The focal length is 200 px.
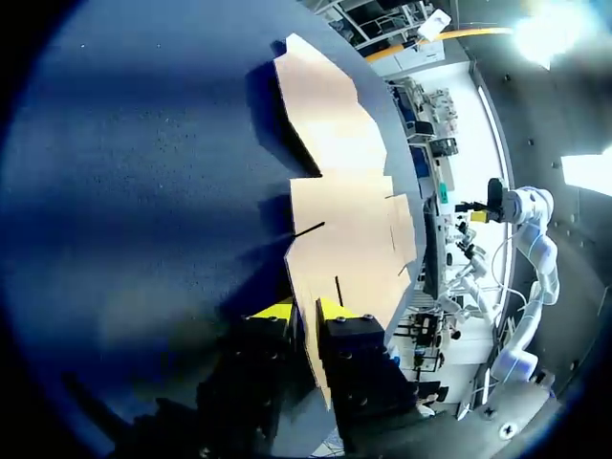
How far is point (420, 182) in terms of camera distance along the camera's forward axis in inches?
152.75

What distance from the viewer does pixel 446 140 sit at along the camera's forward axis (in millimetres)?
3184

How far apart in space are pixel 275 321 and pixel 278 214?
0.073 m

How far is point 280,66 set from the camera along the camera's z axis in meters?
0.142

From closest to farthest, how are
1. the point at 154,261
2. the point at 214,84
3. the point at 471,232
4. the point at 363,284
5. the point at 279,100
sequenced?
the point at 154,261, the point at 214,84, the point at 279,100, the point at 363,284, the point at 471,232

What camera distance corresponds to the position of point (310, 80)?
17.9 centimetres

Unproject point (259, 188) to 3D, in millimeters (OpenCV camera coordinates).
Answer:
(-30, -23, 124)

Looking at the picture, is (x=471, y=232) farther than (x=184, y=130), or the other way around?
(x=471, y=232)

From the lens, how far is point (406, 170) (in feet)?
1.737

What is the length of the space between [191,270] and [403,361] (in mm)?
4926

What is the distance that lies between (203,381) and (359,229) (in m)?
0.191

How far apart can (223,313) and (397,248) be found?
0.307 meters

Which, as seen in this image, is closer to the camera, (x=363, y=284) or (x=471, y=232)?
(x=363, y=284)

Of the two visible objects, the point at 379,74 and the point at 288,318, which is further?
the point at 379,74

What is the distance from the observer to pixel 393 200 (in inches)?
13.29

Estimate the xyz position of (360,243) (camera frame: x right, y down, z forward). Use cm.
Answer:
(5.6, 2.0, 20.9)

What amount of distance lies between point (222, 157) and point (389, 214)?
27.1 centimetres

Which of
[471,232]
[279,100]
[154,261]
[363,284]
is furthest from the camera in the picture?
[471,232]

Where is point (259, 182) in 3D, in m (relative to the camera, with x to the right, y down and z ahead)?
(-0.031, -0.027, 0.124)

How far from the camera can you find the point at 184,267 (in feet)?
0.269

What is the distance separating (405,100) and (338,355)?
15.676ft

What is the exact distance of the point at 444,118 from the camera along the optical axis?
11.037 ft

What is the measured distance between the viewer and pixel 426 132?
55.03 inches
